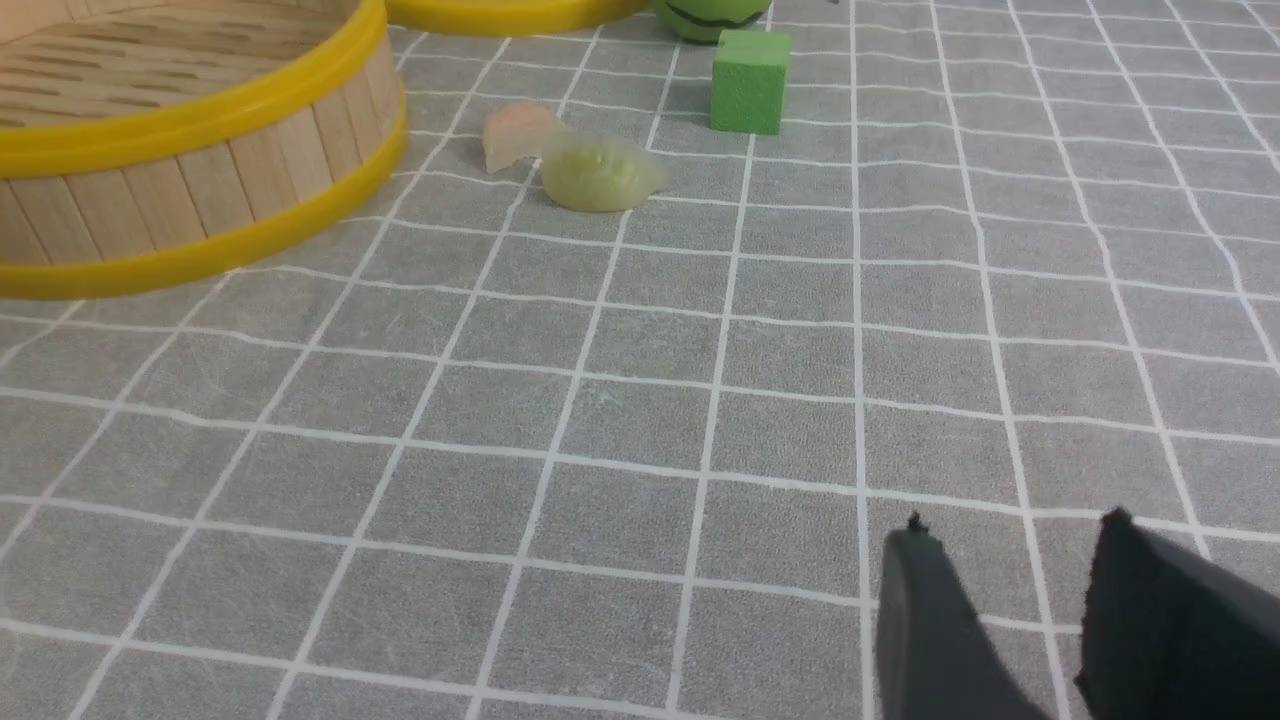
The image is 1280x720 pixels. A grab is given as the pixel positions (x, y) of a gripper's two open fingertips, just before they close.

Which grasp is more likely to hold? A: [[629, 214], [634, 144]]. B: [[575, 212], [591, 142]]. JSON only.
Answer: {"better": "B", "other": "slips"}

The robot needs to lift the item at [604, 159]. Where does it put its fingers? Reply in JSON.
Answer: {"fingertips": [[536, 205], [638, 137]]}

